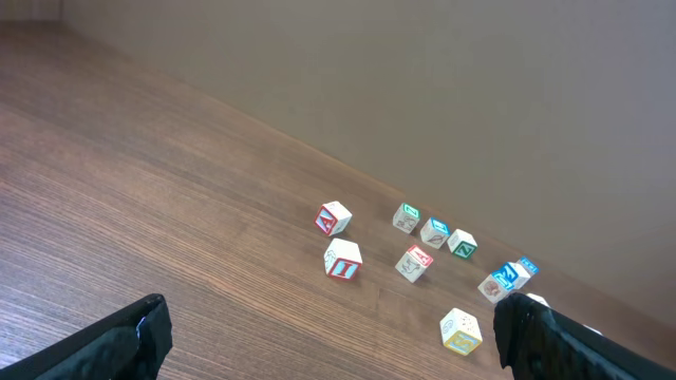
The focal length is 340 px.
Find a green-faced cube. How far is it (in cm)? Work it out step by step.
Location: (461, 242)
Endpoints: (451, 235), (473, 252)
Size in the image = sqrt((473 - 451)**2 + (252 - 235)**2) = 28 px
True size ~ 4.1 cm
Distance = focal length * true size / size in the image = 340 * 4.1 / 28 = 49.8 cm
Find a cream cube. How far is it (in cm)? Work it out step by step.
Location: (461, 333)
Endpoints: (446, 346), (474, 318)
Size in the image = sqrt((474 - 446)**2 + (346 - 318)**2) = 40 px
True size ~ 4.3 cm
Distance = focal length * true size / size in the image = 340 * 4.3 / 40 = 36.5 cm
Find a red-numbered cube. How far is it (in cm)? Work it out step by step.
Location: (341, 254)
Endpoints: (343, 240), (343, 279)
Size in the image = 279 - 240 = 39 px
True size ~ 4.1 cm
Distance = focal length * true size / size in the image = 340 * 4.1 / 39 = 35.7 cm
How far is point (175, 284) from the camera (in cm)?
27.4
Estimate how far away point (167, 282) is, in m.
0.27
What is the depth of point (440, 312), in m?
0.40
